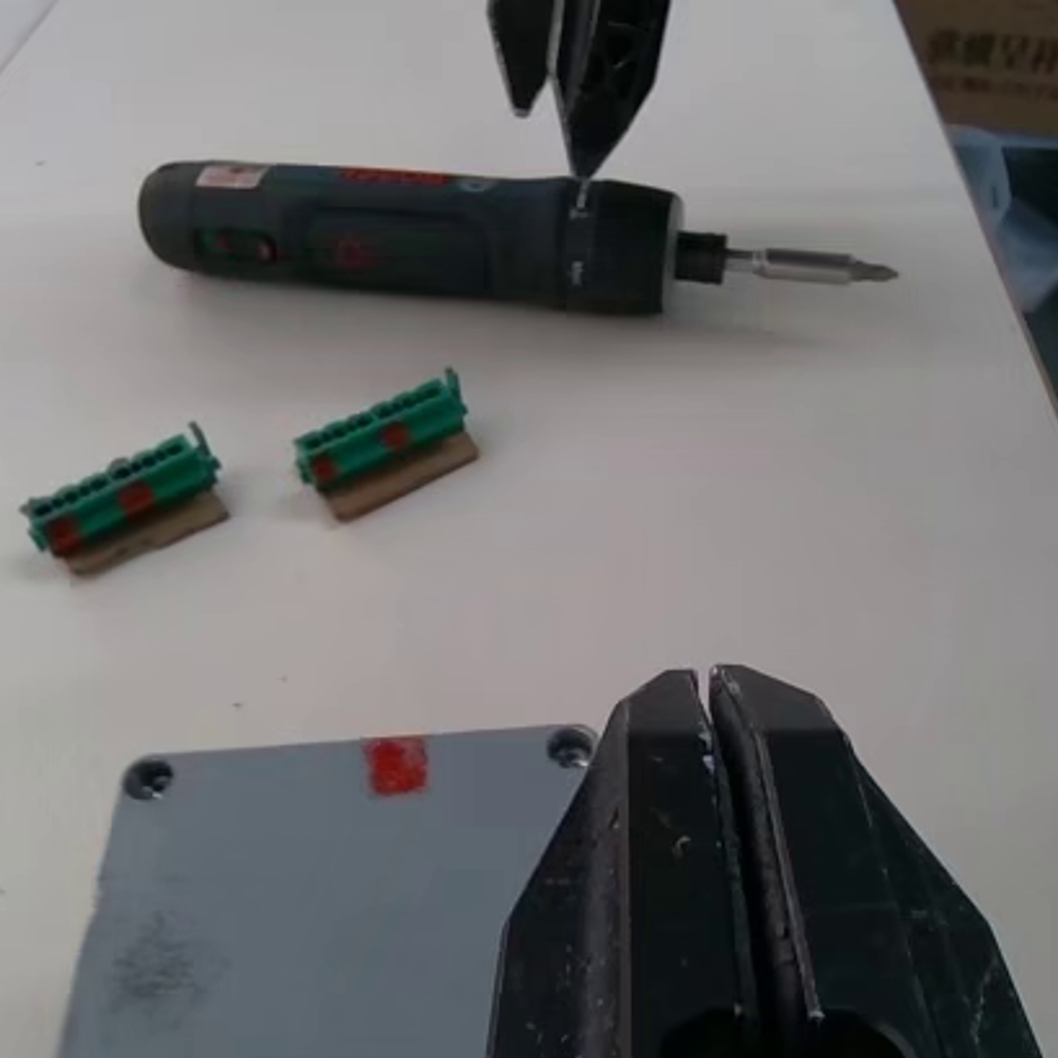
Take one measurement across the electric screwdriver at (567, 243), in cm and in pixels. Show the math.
True size ≈ 22.6 cm
Endpoints: (142, 211), (884, 268)
Size in the image = √((884 − 142)² + (268 − 211)²) = 744 px
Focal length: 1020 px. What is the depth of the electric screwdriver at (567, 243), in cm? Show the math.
Distance = focal length × true size / size in the image = 1020 × 22.6 / 744 = 31.0 cm
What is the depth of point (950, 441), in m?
0.278
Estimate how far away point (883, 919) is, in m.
0.063
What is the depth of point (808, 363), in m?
0.297
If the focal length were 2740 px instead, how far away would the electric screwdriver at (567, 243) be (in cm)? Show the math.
Distance = focal length × true size / size in the image = 2740 × 22.6 / 744 = 83.2 cm
